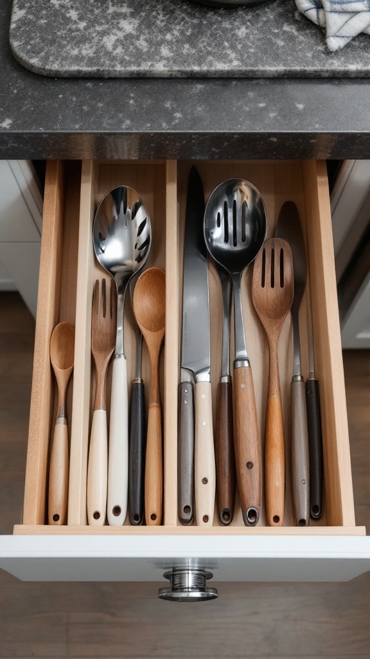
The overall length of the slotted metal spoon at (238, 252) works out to 326 millimeters.
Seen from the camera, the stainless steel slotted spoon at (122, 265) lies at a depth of 901 millimeters.
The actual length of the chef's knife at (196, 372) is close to 314 millimeters.
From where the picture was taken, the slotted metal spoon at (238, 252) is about 895 millimeters away.
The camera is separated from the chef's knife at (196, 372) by 845 millimeters.
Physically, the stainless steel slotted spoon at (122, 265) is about 320 millimeters in length.
